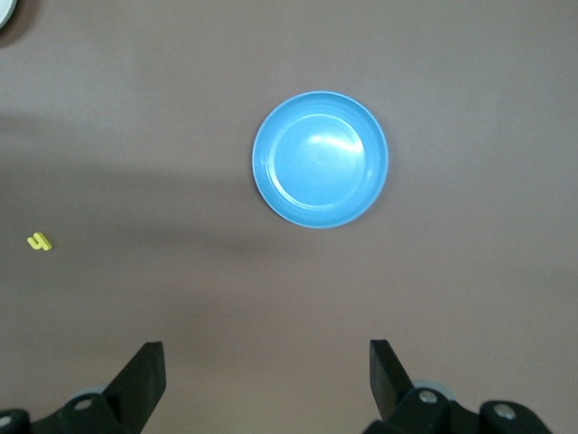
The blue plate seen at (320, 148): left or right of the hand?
right
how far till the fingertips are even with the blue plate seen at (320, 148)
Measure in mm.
376 mm
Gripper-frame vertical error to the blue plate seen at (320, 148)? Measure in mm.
121 mm up
